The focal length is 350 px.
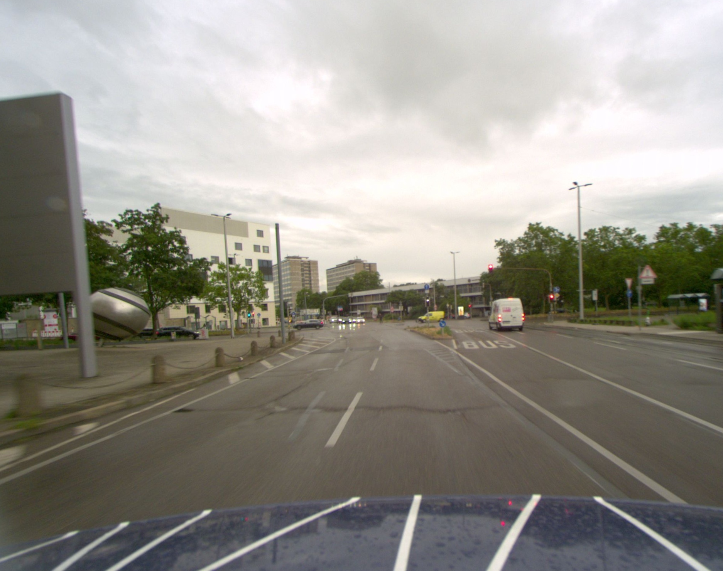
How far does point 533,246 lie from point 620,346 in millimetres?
45326

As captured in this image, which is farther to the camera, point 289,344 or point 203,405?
point 289,344

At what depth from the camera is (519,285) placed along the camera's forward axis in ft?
169

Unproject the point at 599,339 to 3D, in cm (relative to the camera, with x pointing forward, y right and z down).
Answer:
(1714, 1307, 288)

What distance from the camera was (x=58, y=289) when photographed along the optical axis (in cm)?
1160

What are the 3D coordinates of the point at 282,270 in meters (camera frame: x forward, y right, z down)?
(24.98, -4.98, -0.90)

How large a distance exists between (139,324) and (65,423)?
1733cm

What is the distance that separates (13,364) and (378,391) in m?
19.2

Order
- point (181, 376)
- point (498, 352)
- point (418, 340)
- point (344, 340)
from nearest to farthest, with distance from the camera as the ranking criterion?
point (181, 376) → point (498, 352) → point (418, 340) → point (344, 340)

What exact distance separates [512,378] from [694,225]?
8894 centimetres

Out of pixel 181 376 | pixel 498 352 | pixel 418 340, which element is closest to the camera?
pixel 181 376

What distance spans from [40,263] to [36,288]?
73 centimetres

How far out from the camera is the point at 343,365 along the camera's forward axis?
1249 cm

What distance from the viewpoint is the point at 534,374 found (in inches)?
333

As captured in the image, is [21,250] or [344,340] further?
[344,340]

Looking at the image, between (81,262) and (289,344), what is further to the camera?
(289,344)

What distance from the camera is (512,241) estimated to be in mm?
55531

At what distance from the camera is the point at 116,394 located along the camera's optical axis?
9078 mm

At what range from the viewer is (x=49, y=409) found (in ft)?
25.8

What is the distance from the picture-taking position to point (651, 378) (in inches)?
286

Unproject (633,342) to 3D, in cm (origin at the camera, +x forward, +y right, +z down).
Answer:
(1450, 1288, 265)

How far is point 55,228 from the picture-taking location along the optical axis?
460 inches

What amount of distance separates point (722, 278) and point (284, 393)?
17.8 m
